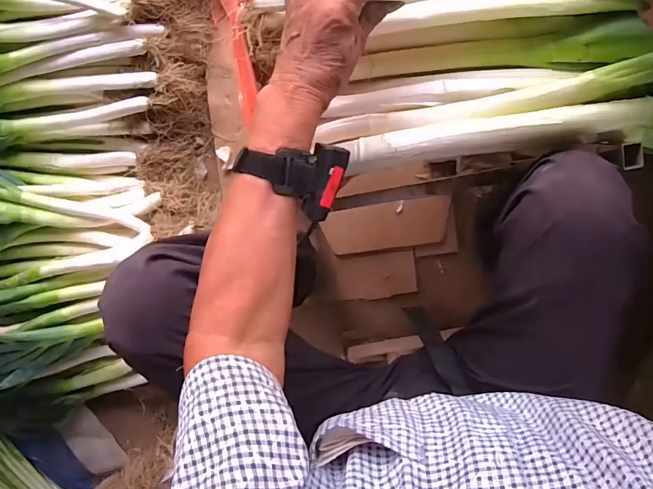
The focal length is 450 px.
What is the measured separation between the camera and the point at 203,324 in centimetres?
33.8

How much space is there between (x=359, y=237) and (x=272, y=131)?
0.48 meters

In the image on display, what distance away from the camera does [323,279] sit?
843 mm

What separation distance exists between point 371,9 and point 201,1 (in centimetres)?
48.7

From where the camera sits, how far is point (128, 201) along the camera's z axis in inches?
29.77

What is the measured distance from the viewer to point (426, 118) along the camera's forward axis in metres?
0.41

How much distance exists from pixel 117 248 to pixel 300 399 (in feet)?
1.58

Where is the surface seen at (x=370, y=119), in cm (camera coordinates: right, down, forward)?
(4.4, -12.6, 43.6)

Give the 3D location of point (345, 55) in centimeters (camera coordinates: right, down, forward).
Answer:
(1.5, -16.0, 35.4)

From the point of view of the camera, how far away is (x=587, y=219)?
323 mm

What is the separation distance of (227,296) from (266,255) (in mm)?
45

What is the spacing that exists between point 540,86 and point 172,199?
62.7cm

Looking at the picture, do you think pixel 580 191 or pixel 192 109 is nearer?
pixel 580 191

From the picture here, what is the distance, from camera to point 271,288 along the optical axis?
1.145 feet

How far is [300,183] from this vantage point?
39.9 centimetres

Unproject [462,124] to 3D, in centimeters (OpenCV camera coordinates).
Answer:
(12.8, -11.2, 39.3)

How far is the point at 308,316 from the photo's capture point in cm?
86.7

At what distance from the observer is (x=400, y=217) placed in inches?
31.64

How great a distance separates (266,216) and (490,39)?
28.8cm
